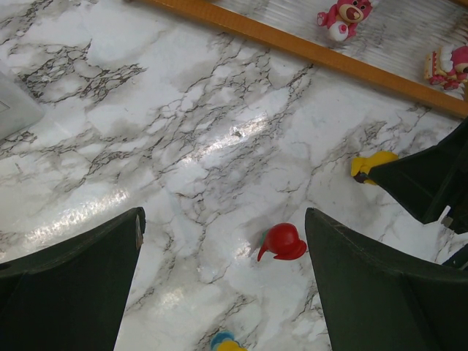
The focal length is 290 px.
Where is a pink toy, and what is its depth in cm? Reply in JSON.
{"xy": [446, 63], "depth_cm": 35.1}
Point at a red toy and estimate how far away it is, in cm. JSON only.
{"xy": [281, 240], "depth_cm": 27.5}
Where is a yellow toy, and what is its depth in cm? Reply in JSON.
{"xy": [361, 164], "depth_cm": 32.1}
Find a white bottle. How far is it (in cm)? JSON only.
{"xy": [20, 111], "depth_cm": 23.1}
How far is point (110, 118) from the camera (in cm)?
28.3
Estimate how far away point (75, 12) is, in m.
0.28
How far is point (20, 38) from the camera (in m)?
0.27
